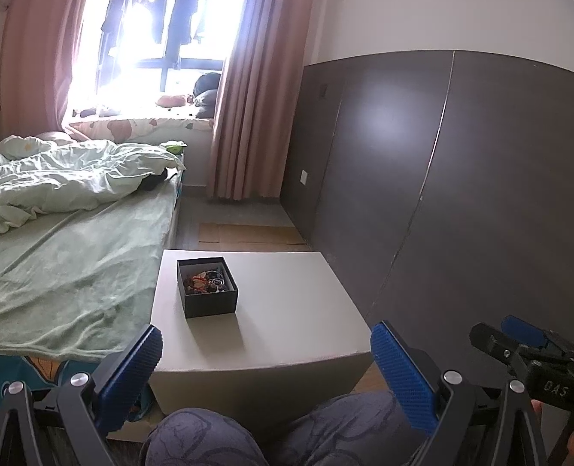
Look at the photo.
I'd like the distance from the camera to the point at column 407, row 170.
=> ~88.8 centimetres
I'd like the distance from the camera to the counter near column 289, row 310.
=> ~53.9 centimetres
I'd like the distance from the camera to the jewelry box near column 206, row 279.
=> ~53.0 centimetres
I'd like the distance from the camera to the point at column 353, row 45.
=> ~120.6 centimetres
